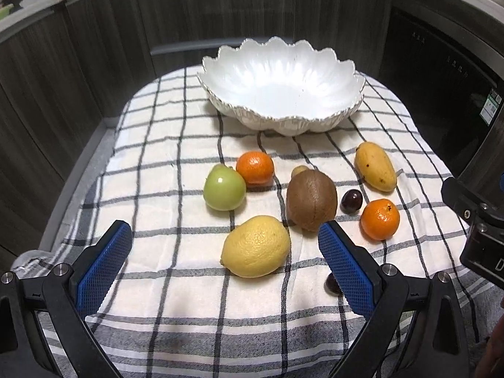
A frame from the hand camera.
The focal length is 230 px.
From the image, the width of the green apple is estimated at 4.4 cm.
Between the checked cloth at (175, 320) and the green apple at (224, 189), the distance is 14.3 cm.
